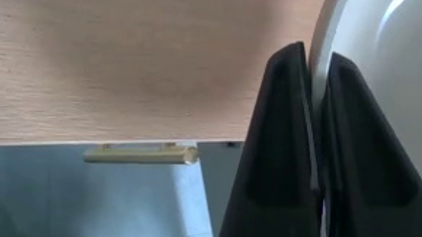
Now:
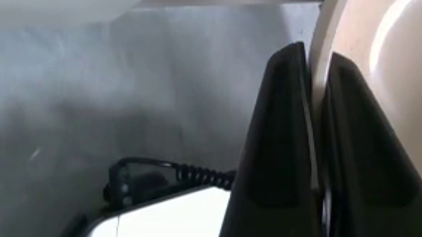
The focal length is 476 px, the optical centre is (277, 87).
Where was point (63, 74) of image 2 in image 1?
out of view
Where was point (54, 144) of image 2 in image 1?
out of view
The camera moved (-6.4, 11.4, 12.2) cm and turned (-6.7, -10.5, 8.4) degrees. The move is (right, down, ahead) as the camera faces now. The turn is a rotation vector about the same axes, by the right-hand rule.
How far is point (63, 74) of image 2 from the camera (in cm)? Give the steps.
Match in image 1: out of view, so can't triangulate
Depth by eye: about 69.1 cm
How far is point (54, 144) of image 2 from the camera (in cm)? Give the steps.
Match in image 1: out of view, so can't triangulate
Depth by eye: about 68.3 cm
